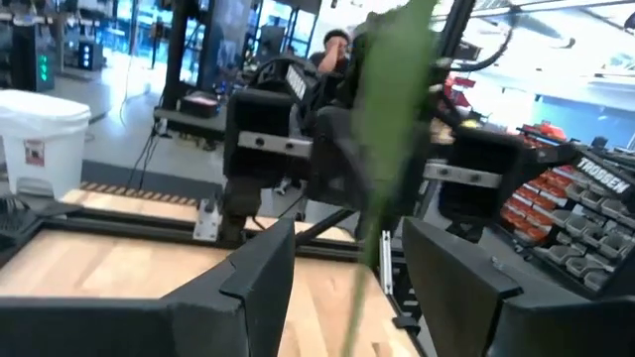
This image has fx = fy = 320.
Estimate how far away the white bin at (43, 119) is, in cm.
213.9
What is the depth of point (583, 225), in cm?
299.9
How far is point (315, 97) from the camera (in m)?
0.329
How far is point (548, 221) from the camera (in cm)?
330.7
